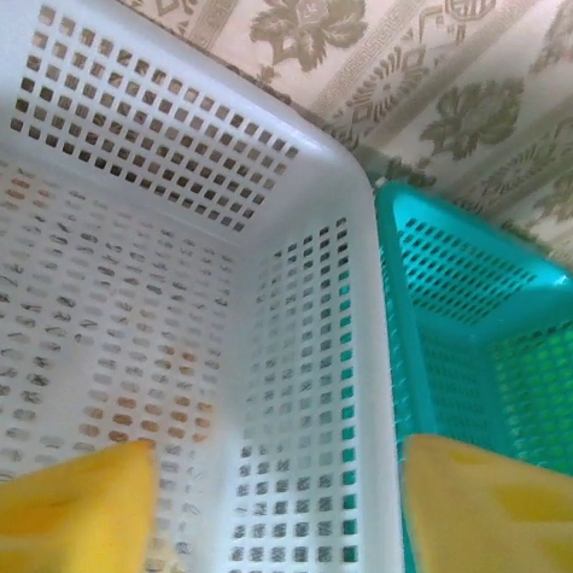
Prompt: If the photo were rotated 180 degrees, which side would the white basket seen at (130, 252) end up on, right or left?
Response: right

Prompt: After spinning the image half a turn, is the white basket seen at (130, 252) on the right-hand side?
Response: yes

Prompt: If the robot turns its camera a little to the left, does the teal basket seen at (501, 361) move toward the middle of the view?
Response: no

